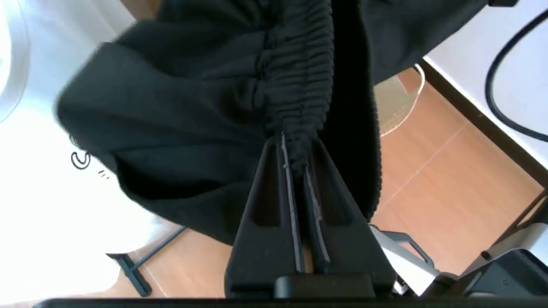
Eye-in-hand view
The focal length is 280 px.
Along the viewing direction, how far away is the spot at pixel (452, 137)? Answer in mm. It's about 1415 mm away.
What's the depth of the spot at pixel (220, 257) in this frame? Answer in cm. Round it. Around 122 cm.
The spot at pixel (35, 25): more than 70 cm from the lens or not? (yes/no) No.
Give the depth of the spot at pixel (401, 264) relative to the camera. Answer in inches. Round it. It's about 37 in away.
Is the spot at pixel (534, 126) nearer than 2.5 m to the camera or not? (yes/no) Yes.
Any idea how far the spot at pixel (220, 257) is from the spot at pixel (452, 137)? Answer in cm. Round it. Estimated: 129 cm.
